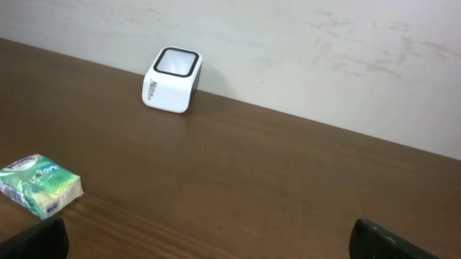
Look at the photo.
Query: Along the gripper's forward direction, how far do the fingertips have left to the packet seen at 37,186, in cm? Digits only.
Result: 17
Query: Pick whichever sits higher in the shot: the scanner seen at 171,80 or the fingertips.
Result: The scanner seen at 171,80.
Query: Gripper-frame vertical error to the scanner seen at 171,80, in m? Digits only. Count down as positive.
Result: 0.07
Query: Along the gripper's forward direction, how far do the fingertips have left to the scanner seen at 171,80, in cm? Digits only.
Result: 44
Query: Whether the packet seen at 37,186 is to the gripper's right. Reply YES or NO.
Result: NO.
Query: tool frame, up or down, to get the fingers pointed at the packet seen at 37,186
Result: down
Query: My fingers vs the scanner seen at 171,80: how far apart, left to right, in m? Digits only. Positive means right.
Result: -0.07
